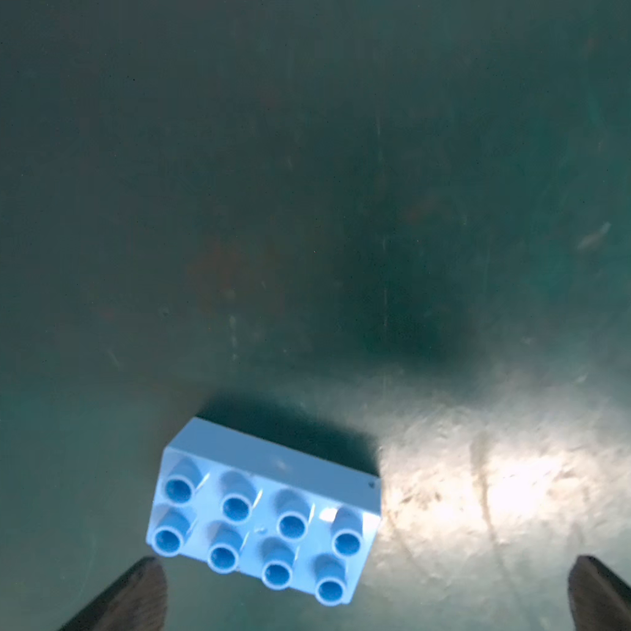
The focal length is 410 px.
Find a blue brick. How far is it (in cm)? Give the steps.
Position in the image: (260, 510)
Opposite edges: (157, 479), (370, 549)
Size in the image = sqrt((370 - 157)^2 + (549 - 479)^2) = 224 px
Actual size ≈ 5.9 cm
Distance = focal length * actual size / size in the image = 410 * 5.9 / 224 = 10.8 cm
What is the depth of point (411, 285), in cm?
11.6
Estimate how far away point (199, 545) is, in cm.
11.5
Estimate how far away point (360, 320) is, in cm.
11.9
